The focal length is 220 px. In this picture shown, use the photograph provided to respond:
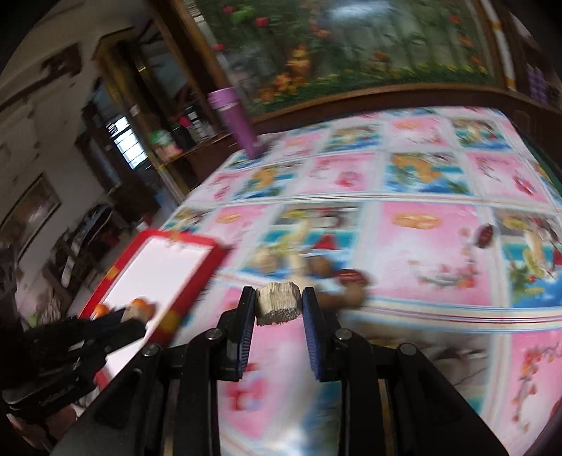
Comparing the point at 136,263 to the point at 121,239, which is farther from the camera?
the point at 121,239

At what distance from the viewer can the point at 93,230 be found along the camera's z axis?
257.1 cm

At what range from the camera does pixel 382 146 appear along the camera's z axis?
1.120 ft

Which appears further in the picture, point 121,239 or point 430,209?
point 121,239

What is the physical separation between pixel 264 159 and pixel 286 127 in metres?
0.92

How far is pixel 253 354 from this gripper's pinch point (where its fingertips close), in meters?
0.08

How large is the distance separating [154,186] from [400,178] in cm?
430.3

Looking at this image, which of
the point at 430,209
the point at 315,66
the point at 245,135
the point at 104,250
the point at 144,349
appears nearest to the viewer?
the point at 144,349

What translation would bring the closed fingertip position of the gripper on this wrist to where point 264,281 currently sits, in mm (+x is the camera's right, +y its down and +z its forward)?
(-16, 11, 99)

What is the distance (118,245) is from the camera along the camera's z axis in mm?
3116

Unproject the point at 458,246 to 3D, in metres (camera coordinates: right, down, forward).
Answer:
(0.171, 0.009, 0.152)

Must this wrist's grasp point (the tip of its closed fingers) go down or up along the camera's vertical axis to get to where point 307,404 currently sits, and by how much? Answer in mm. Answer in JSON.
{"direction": "down", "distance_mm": 83}

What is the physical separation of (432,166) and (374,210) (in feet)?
0.44

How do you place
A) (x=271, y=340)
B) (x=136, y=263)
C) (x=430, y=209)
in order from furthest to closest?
(x=136, y=263) > (x=430, y=209) > (x=271, y=340)

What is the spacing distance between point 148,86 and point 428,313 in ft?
8.44

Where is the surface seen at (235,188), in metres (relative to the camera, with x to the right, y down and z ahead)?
(-0.092, -0.105, 0.455)

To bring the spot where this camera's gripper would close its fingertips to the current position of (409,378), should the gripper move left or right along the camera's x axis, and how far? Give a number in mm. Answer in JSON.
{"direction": "right", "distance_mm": 41}

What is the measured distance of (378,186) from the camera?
0.865 ft

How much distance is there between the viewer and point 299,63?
953 mm

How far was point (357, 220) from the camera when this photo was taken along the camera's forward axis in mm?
236

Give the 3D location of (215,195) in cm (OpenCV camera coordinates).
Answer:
(-14.4, -9.7, 47.8)

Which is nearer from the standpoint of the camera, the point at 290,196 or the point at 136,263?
the point at 290,196

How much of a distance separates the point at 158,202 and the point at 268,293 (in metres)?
4.00

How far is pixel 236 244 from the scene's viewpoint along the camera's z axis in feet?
0.98

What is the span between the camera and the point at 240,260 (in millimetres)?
270

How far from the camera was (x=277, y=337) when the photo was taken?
17.3 centimetres

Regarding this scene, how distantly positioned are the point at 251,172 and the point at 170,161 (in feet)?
5.59
